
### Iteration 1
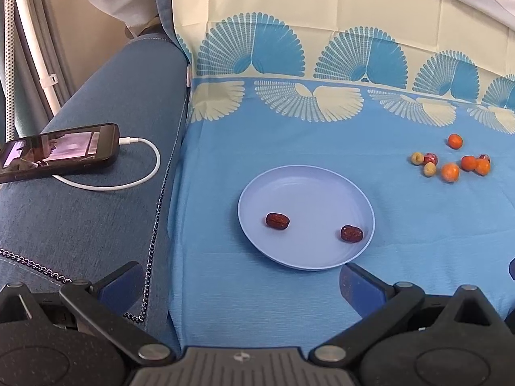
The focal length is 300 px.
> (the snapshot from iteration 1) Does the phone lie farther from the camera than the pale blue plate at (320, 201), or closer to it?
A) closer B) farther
A) closer

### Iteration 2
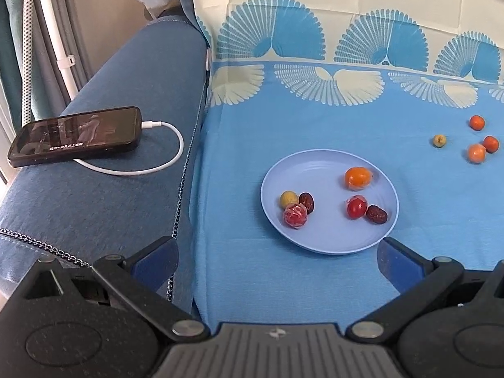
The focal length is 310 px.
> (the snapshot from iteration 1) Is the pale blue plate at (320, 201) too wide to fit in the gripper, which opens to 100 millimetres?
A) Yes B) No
A) Yes
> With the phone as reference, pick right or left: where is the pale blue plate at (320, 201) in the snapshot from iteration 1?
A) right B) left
A) right
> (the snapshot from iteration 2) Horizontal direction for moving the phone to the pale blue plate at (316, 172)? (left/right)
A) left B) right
B) right
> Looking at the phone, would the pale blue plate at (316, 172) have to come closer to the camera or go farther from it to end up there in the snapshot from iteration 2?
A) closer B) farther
A) closer
